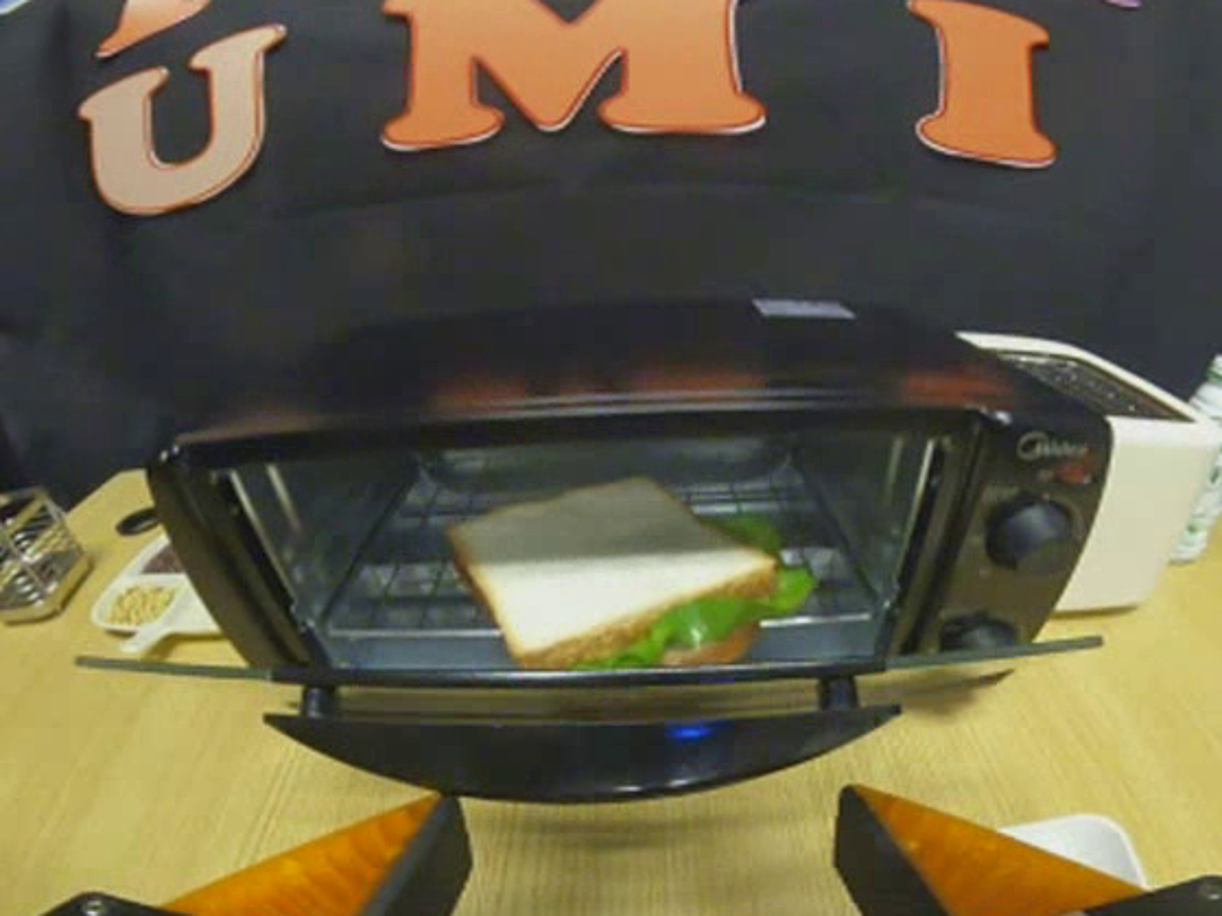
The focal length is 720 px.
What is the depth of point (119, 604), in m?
0.435
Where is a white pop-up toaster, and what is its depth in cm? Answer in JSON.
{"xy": [1159, 466], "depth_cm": 31.5}
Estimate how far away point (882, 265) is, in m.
0.588
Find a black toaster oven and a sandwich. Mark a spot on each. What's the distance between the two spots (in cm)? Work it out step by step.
Black toaster oven: at (818, 418), depth ≈ 22.2 cm
Sandwich: at (624, 582), depth ≈ 28.3 cm
Offset across the image ≈ 9.0 cm
Depth offset = 28.3 - 22.2 = 6.1 cm
Straight-line distance = √(offset across the image² + depth offset²) = √(9.0² + 6.1²) = 10.9 cm
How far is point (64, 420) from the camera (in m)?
0.671
